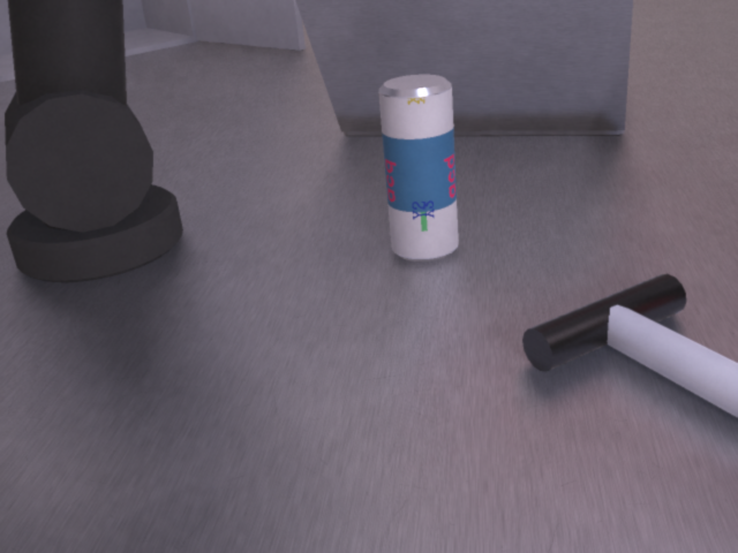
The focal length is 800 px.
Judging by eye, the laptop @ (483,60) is 0.801 m from the camera.
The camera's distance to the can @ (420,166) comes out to 0.581 m.
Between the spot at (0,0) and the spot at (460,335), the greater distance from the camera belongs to the spot at (0,0).
